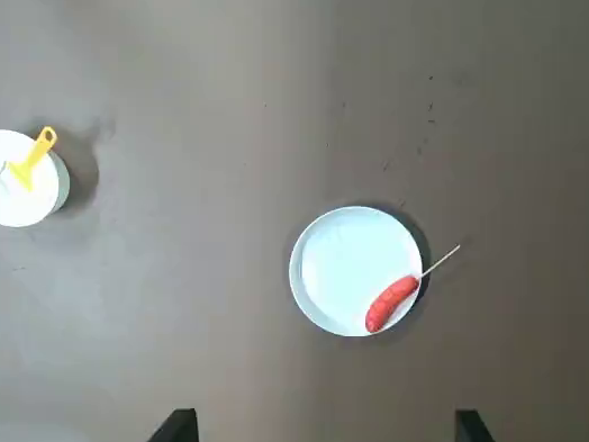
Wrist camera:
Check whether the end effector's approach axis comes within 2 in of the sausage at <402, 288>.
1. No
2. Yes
1. No
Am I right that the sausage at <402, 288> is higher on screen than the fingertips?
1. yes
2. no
1. yes
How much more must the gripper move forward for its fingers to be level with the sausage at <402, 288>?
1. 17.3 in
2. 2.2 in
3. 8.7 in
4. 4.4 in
1. 17.3 in
